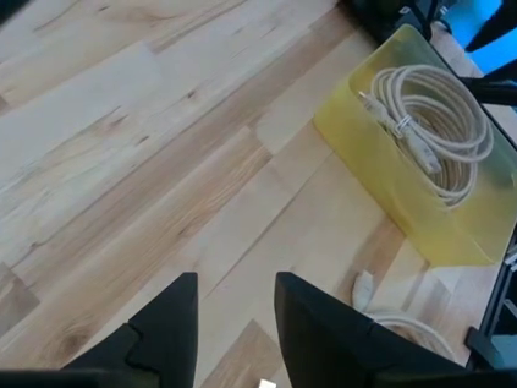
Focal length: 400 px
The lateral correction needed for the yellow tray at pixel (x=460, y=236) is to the right.
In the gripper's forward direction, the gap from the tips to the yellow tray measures 29.5 centimetres.
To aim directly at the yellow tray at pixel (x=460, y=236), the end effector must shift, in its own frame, down.
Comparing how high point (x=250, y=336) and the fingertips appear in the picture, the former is lower.
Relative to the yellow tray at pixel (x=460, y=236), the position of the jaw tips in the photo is lower.
